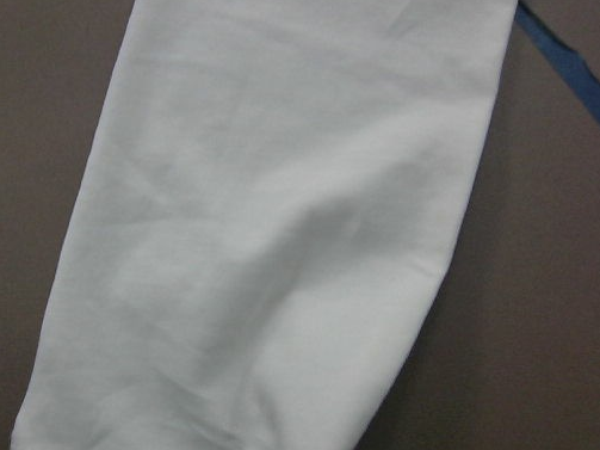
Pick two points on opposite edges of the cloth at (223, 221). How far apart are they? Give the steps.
Real span ≈ 13.4 cm
Edges: (82, 183), (440, 281)
Apparent span = √((440 − 82)² + (281 − 183)²) = 371 px
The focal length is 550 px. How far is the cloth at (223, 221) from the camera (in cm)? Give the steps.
Depth = focal length × real span ÷ apparent span = 550 × 13.4 ÷ 371 = 19.9 cm
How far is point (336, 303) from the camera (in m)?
0.19
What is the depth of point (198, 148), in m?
0.21
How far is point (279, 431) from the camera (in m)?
0.17
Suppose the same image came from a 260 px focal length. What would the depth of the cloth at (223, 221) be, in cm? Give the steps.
Depth = focal length × real span ÷ apparent span = 260 × 13.4 ÷ 371 = 9.4 cm
